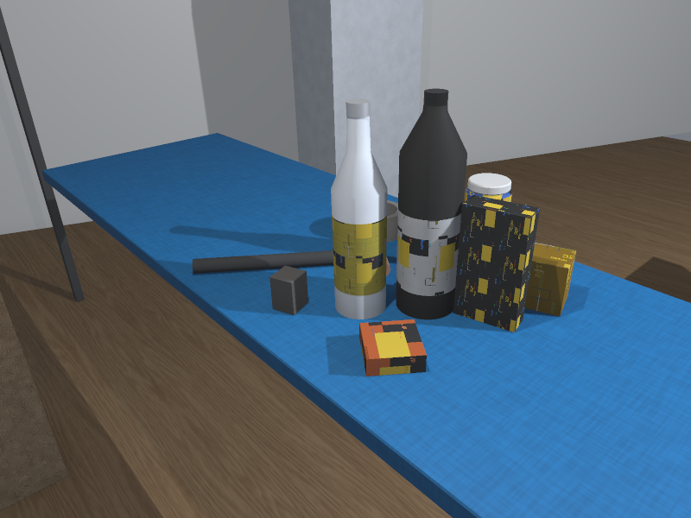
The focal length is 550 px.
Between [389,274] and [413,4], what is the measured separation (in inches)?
79.70

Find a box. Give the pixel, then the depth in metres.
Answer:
(494,261), 0.723 metres

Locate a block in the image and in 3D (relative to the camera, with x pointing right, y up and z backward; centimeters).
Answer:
[288,290], at (-8.1, -4.5, -78.3)

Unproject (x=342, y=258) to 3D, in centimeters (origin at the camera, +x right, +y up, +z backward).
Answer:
(-0.4, 0.1, -75.2)

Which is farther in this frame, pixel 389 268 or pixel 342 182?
pixel 389 268

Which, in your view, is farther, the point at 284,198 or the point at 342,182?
the point at 284,198

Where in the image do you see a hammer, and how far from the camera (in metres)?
(266,262), 0.912 metres

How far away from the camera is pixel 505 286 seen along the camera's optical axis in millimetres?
728

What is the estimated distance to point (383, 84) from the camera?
2.562 metres

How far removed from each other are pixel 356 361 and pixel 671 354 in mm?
405

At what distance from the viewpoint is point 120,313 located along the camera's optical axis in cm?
240.2

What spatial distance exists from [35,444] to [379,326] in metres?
1.282

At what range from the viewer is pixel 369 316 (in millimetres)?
788

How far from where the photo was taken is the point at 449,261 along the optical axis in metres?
0.747

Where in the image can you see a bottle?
(429, 211)

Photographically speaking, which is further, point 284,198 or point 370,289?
point 284,198

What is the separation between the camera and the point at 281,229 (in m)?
1.072

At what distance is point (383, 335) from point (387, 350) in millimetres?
31

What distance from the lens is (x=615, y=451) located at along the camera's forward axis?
1.846 ft

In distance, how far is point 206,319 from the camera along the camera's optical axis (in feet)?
7.711

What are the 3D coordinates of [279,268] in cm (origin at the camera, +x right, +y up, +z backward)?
(-11.2, -1.5, -92.3)
